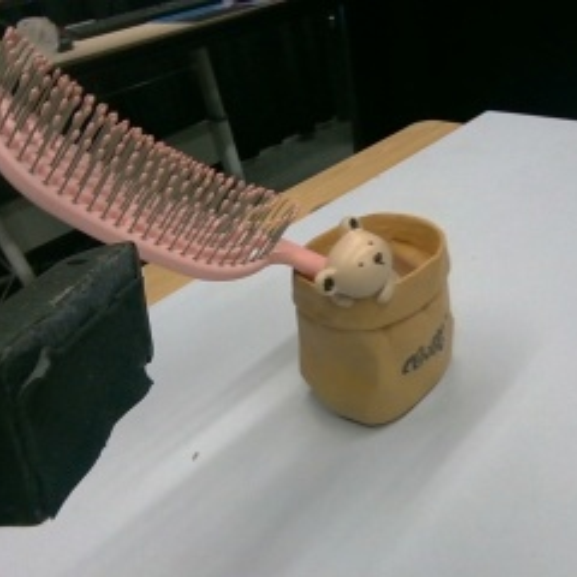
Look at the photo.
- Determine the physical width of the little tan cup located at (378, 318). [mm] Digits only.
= 76
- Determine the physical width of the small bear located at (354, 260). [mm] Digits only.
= 30
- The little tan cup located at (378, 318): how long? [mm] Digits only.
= 109
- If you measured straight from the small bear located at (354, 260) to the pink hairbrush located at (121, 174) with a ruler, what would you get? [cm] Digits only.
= 9.0
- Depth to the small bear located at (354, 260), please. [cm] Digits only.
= 20.4
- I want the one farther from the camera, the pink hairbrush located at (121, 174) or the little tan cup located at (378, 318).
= little tan cup
